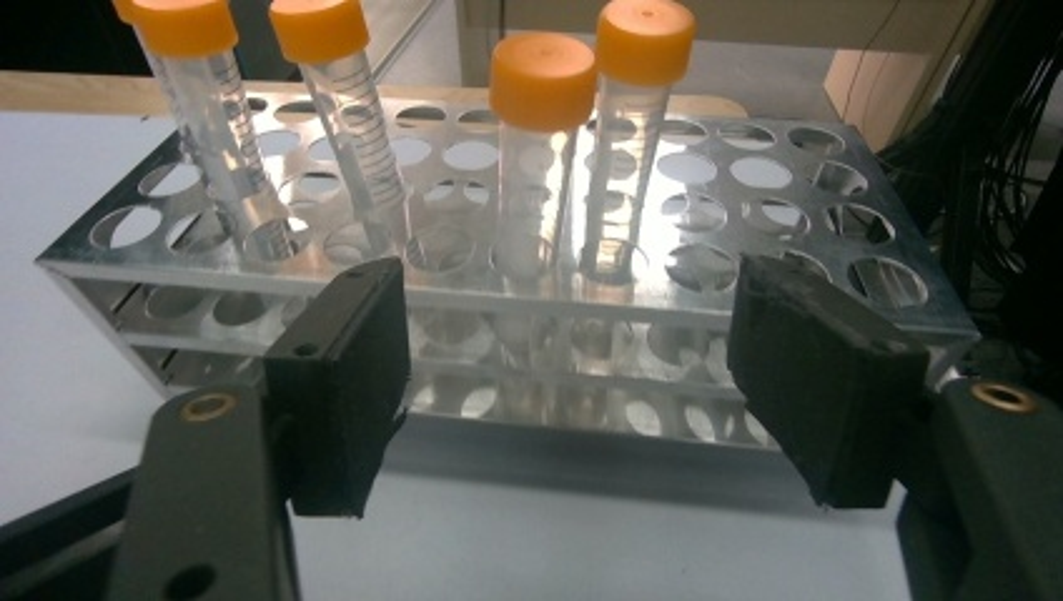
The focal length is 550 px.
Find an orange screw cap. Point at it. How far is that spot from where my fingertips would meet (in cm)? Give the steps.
Where the fingertips would meet: at (574, 332), depth ~ 11.2 cm
Orange screw cap: at (643, 26), depth ~ 11.4 cm
Forward = object depth - fingertip depth = 11.4 - 11.2 = 0.2 cm
Right of the fingertips ~ 1.5 cm
Down from the fingertips ~ -6.4 cm
Total distance = sqrt(forward**2 + right**2 + down**2) = sqrt(0.2**2 + 1.5**2 + (-6.4)**2) = 6.6 cm
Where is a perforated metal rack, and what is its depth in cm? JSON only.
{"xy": [565, 351], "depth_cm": 15.6}
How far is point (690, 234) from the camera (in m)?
0.15
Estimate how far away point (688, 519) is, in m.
0.17
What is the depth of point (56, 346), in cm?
22.0
